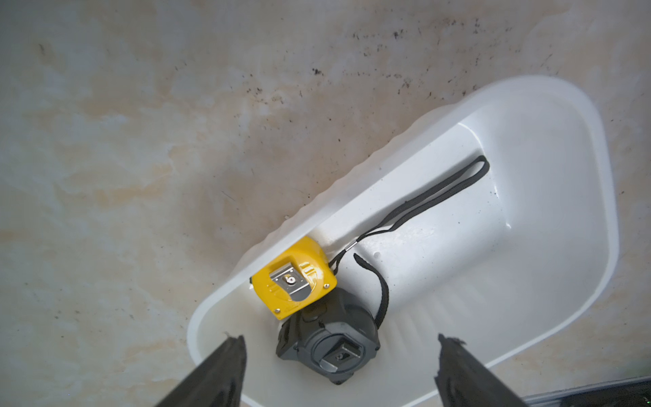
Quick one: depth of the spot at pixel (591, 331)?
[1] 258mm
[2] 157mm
[1] 258mm
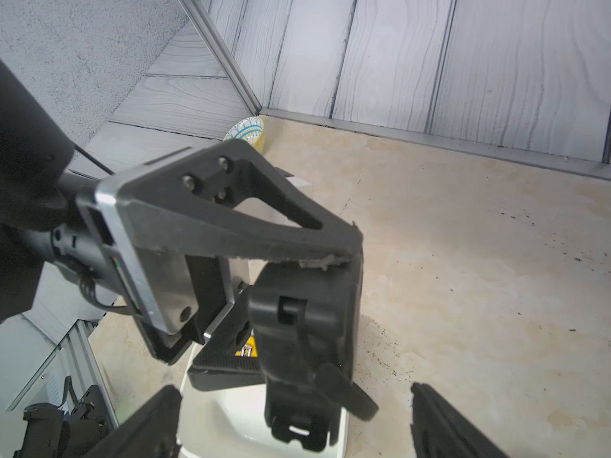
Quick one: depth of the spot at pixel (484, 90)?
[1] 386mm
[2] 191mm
[1] 386mm
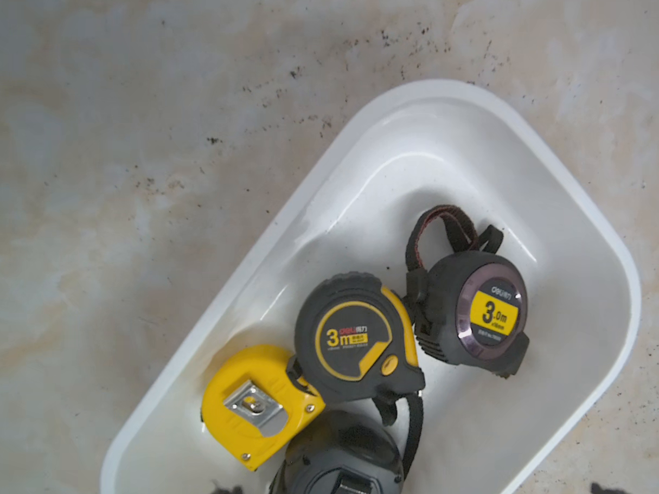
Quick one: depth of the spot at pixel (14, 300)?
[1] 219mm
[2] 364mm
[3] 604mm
[1] 219mm
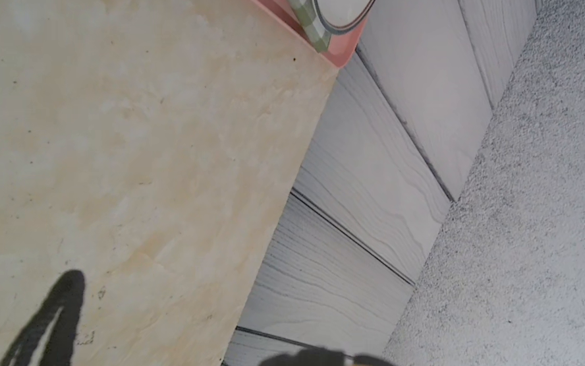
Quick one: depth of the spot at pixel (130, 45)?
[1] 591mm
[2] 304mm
[2] 304mm
